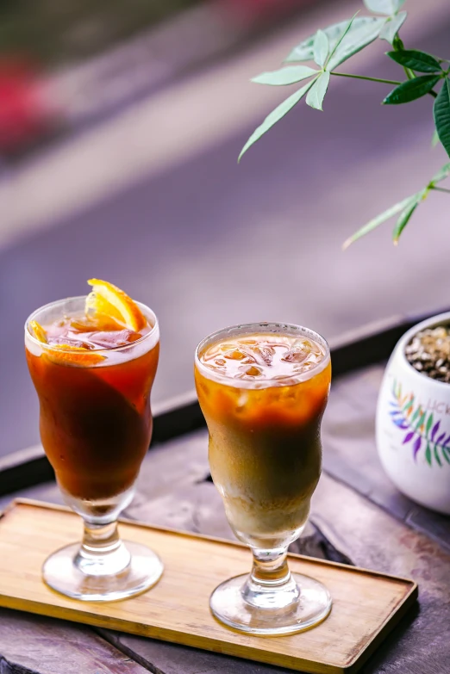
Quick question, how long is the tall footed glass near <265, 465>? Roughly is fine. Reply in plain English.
Around 7 inches, longest side.

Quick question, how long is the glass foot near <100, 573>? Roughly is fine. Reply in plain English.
Around 3 inches, longest side.

